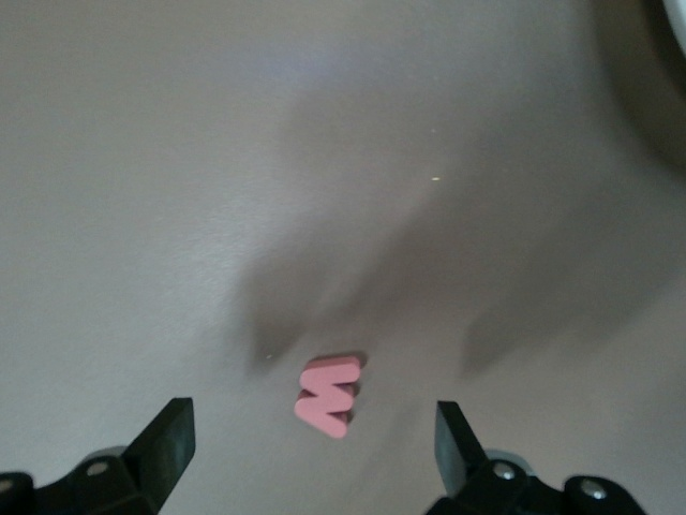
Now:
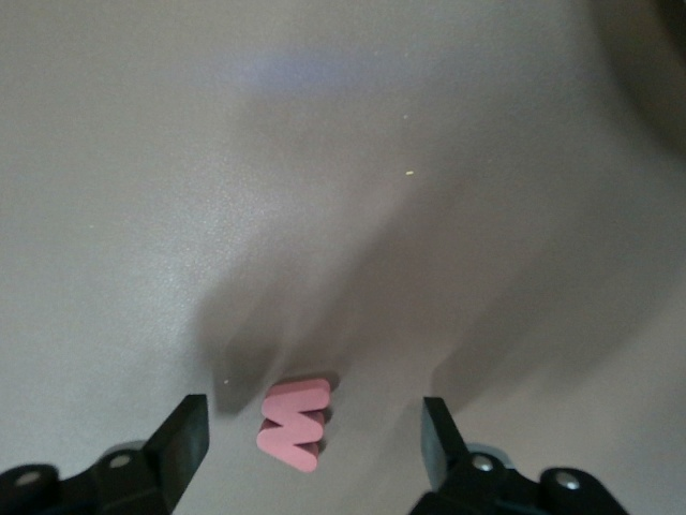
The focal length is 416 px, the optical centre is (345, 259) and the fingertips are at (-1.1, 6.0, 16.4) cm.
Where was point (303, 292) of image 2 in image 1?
[338, 280]
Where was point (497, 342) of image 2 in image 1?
[509, 328]
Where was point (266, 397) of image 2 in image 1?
[304, 370]
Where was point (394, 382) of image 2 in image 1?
[417, 361]
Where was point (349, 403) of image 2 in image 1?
[376, 378]
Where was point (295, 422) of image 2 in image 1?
[328, 393]
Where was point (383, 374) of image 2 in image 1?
[406, 354]
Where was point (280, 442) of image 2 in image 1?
[314, 410]
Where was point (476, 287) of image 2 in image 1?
[491, 278]
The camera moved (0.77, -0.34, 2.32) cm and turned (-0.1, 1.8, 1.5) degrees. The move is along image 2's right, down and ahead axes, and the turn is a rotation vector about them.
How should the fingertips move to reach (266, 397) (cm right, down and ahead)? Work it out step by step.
In image 1: (304, 370)
Lens distortion: small
Corrected for the turn = (304, 370) rotated by (0.1, -1.8, -1.5) degrees = (294, 371)
Parallax in x = 294 - 266 = 28 px
Pixels from centre = 294 - 345 = -51 px
Depth = (focal length × move right - pixels from centre × move ahead) / parallax = (416 × 0.77 - (-51) × 2.32) / 28 = (320.32 - (-118.32)) / 28 = 438.64 / 28 = 15.7 cm
Right of the camera = (x - centre x) × depth / focal length = (266 - 345) × 15.7 / 416 = -3.0 cm
Down from the camera = (y - centre y) × depth / focal length = (397 - 259) × 15.7 / 416 = 5.2 cm
From the fingertips = (right, down, depth) - fingertips = (-3.0, 5.2, 15.7) - (-1.1, 6.0, 16.4) = (-1.9, -0.8, -0.7) cm
Between the fingers? yes
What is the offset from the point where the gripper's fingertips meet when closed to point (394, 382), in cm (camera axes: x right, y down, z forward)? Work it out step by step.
In image 1: (417, 361)
Lens distortion: small
Corrected for the turn = (417, 361) rotated by (0.1, -1.8, -1.5) degrees = (406, 358)
Parallax in y = 358 - 382 = -24 px
Pixels from centre = 358 - 259 = 99 px
Depth = (focal length × move down - pixels from centre × move ahead) / parallax = (416 × (-0.34) - 99 × 2.32) / (-24) = (-141.44 - 229.68) / (-24) = -371.12 / (-24) = 15.5 cm
Right of the camera = (x - centre x) × depth / focal length = (394 - 345) × 15.5 / 416 = 1.8 cm
Down from the camera = (y - centre y) × depth / focal length = (382 - 259) × 15.5 / 416 = 4.6 cm
From the fingertips = (right, down, depth) - fingertips = (1.8, 4.6, 15.5) - (-1.1, 6.0, 16.4) = (2.9, -1.4, -0.9) cm
Between the fingers? maybe
